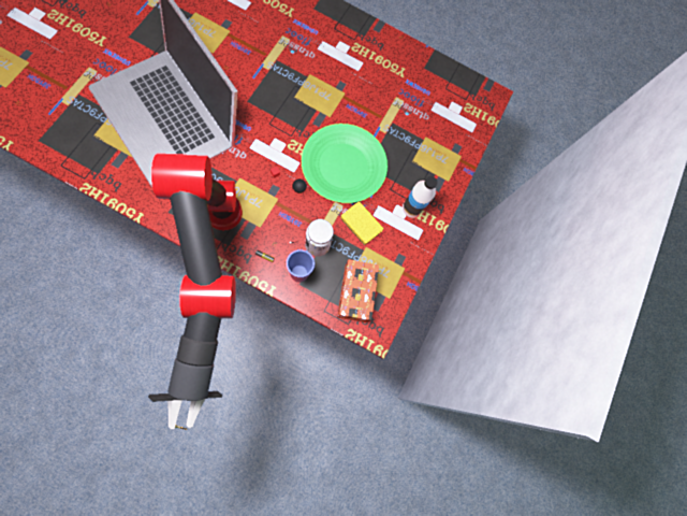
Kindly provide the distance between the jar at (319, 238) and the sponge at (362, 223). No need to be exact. About 17 cm.
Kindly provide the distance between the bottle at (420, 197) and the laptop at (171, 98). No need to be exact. About 73 cm.
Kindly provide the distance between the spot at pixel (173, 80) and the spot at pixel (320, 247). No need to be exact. About 65 cm.
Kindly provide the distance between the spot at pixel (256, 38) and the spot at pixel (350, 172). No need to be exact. About 51 cm.
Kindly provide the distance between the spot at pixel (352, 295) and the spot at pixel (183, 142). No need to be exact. About 61 cm.
